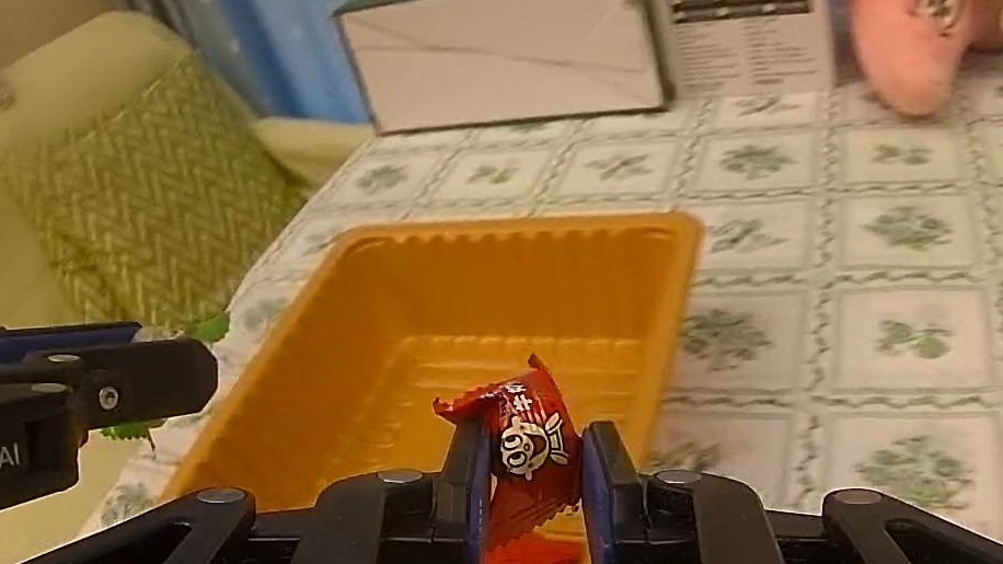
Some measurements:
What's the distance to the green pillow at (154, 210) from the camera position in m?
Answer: I'd say 1.193 m.
